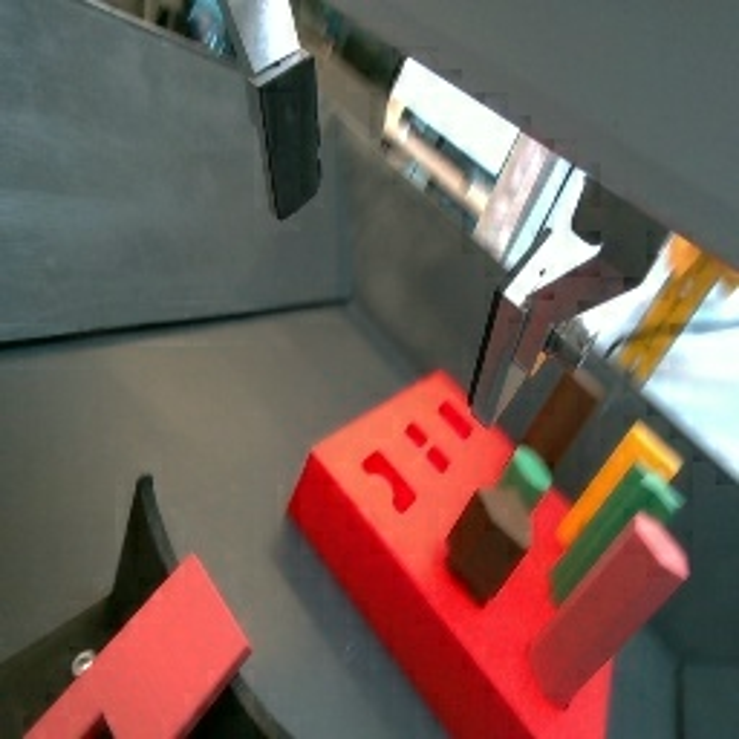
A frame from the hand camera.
Determine the distance from the spot at pixel (370, 402) to the spot at pixel (18, 460). Use millimeters.

318

How far from the spot at pixel (128, 365) is the spot at pixel (469, 140) (millimeters)?

1352

Tell me if the spot at pixel (469, 140) is nearer to the camera than 800 mm.

no

